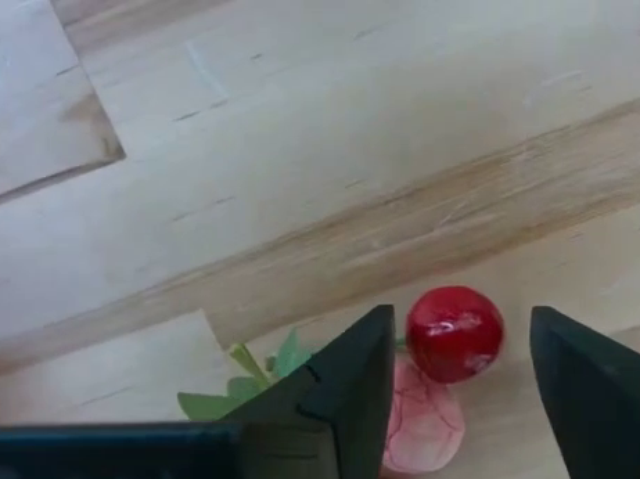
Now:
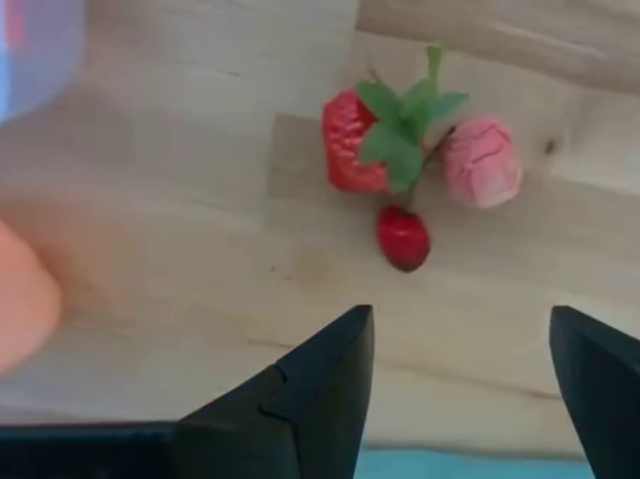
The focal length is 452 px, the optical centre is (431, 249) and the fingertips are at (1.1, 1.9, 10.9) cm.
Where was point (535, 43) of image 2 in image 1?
[401, 255]
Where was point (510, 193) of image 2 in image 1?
[453, 444]
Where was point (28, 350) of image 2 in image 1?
out of view
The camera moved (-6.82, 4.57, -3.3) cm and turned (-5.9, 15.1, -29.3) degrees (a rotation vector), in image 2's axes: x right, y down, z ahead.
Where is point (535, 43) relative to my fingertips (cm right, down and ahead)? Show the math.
In image 1: (401, 255)
Lens distortion: small
Corrected for the turn = (401, 255) rotated by (5.9, -15.1, 29.3) degrees = (294, 162)
Disparity in x = 294 − 535 = -241 px
Pixels from centre = 294 − 431 = -137 px
Depth = (focal length × move right − pixels from centre × move ahead) ÷ disparity = (452 × (-6.82) − (-137) × (-3.3)) ÷ (-241) = (-3082.64 − 452.1) ÷ (-241) = -3534.74 ÷ (-241) = 14.7 cm
Right of the camera = (x − centre x) × depth ÷ focal length = (535 − 431) × 14.7 ÷ 452 = 3.4 cm
Down from the camera = (y − centre y) × depth ÷ focal length = (43 − 249) × 14.7 ÷ 452 = -6.7 cm
From the fingertips = (right, down, depth) − fingertips = (3.4, -6.7, 14.7) − (1.1, 1.9, 10.9) = (2.3, -8.6, 3.8) cm
Between the fingers? no
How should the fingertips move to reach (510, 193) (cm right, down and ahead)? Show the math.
In image 1: (453, 444)
Lens distortion: small
Corrected for the turn = (453, 444) rotated by (5.9, -15.1, 29.3) degrees = (250, 356)
Disparity in x = 250 − 510 = -260 px
Pixels from centre = 250 − 431 = -181 px
Depth = (focal length × move right − pixels from centre × move ahead) ÷ disparity = (452 × (-6.82) − (-181) × (-3.3)) ÷ (-260) = (-3082.64 − 597.3) ÷ (-260) = -3679.94 ÷ (-260) = 14.2 cm
Right of the camera = (x − centre x) × depth ÷ focal length = (510 − 431) × 14.2 ÷ 452 = 2.5 cm
Down from the camera = (y − centre y) × depth ÷ focal length = (193 − 249) × 14.2 ÷ 452 = -1.8 cm
From the fingertips = (right, down, depth) − fingertips = (2.5, -1.8, 14.2) − (1.1, 1.9, 10.9) = (1.4, -3.7, 3.3) cm
Between the fingers? no
